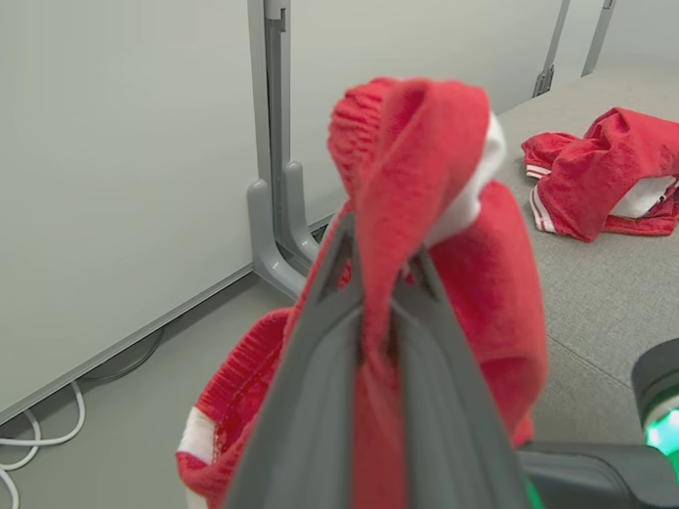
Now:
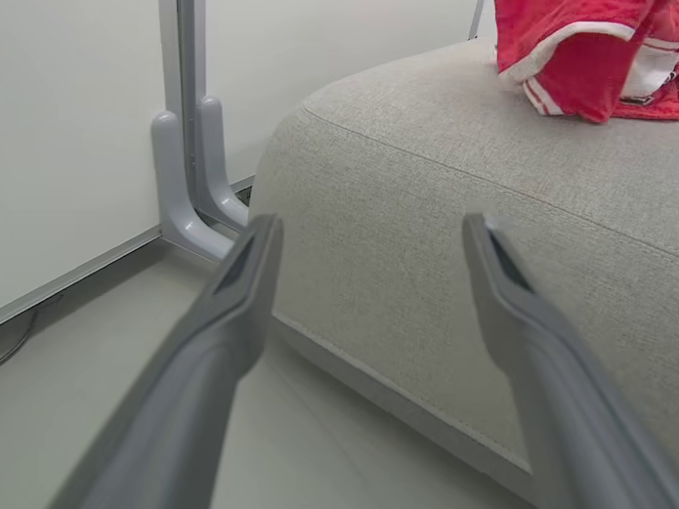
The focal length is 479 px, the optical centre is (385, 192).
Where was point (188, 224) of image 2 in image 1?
[274, 264]
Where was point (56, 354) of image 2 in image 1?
[176, 360]
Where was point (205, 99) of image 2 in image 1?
[289, 164]
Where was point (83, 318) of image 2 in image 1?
[196, 332]
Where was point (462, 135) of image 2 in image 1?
hidden
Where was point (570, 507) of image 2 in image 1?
on the gripper
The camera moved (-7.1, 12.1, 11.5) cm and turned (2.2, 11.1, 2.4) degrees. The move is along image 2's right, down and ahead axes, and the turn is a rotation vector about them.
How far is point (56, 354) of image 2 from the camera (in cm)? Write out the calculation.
In image 1: (176, 360)
Lens distortion: too large to triangulate
Depth ≈ 55.1 cm
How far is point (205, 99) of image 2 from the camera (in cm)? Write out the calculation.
In image 1: (289, 164)
Lens distortion: small
Without the rotation = (289, 164) rotated by (-2.2, -11.1, -2.4) degrees = (187, 188)
Shift in y = 188 − 99 = 89 px
Pixels from centre = 188 − 192 = -4 px
Depth = (focal length × move down − pixels from centre × move ahead) / shift = (479 × 12.1 − (-4) × 11.5) / 89 = (5795.9 − (-46)) / 89 = 5841.9 / 89 = 65.6 cm
